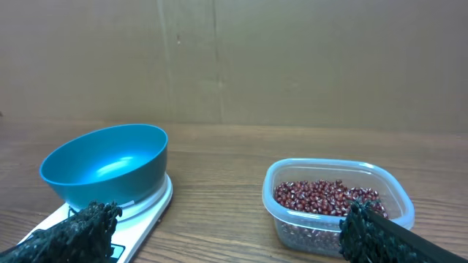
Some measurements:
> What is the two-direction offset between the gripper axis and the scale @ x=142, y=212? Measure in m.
0.125 to the left, 0.168 down
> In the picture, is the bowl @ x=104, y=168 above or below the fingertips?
above
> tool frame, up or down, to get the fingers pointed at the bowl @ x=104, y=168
down
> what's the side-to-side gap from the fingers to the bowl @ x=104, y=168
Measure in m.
0.215 to the left
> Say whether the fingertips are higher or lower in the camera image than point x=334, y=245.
higher
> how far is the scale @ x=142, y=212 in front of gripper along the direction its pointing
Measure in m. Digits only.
0.176
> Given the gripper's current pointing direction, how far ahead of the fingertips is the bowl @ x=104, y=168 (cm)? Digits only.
26.1
